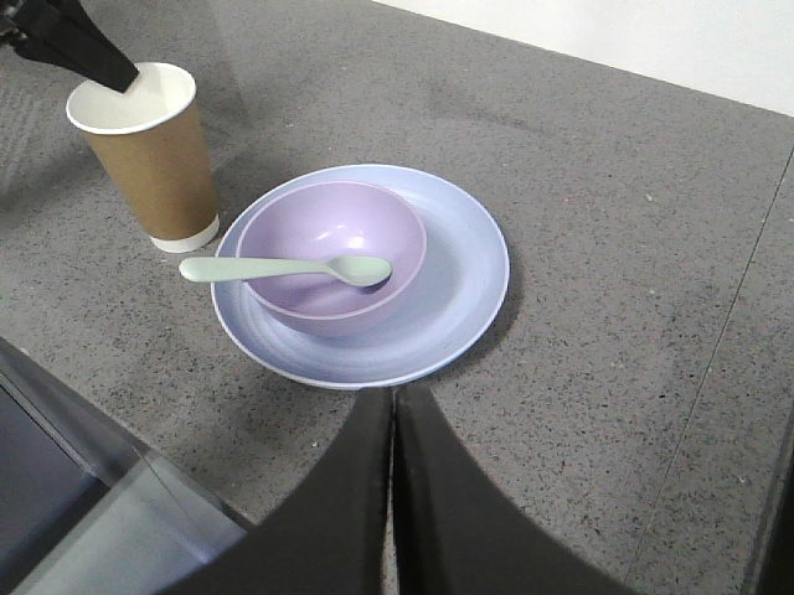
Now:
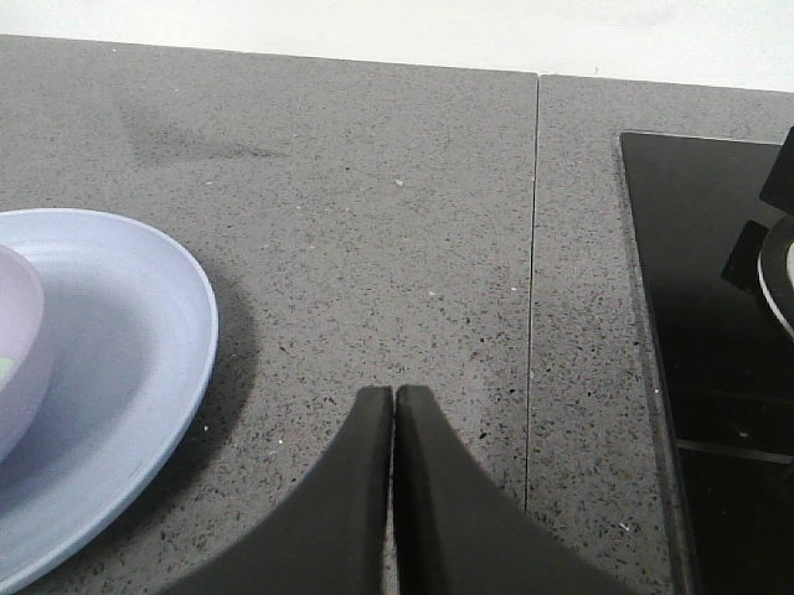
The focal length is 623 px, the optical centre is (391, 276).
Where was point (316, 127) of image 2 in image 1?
[593, 133]
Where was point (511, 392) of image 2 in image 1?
[691, 376]
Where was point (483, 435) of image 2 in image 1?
[662, 396]
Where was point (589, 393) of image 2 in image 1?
[748, 394]
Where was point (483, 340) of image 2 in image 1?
[681, 336]
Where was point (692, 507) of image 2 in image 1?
[792, 483]
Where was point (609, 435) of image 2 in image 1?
[752, 425]
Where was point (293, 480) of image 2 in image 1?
[533, 381]
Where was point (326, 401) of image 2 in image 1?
[562, 342]
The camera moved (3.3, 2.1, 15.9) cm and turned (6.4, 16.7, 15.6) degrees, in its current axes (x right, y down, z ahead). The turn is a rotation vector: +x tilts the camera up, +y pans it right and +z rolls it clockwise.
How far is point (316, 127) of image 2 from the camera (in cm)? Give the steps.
Same point in image 1: (593, 133)
Lens distortion: small
Without the rotation = (593, 133) rotated by (-6.4, -16.7, -15.6) degrees = (371, 187)
Shift in y = 187 - 127 = 60 px
Pixels from centre = 187 - 276 = -89 px
Depth = (focal length * move down - pixels from centre * move ahead) / shift = (623 * 2.1 - (-89) * 15.9) / 60 = (1308.3 - (-1415.1)) / 60 = 2723.4 / 60 = 45.4 cm
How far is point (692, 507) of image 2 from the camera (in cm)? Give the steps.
Same point in image 1: (792, 483)
Lens distortion: small
Without the rotation = (792, 483) rotated by (-6.4, -16.7, -15.6) degrees = (623, 446)
Shift in x = 623 - 692 = -69 px
Pixels from centre = 623 - 391 = 232 px
Depth = (focal length * move right - pixels from centre * move ahead) / shift = (623 * 3.3 - 232 * 15.9) / (-69) = (2055.9 - 3688.8) / (-69) = -1632.9 / (-69) = 23.7 cm
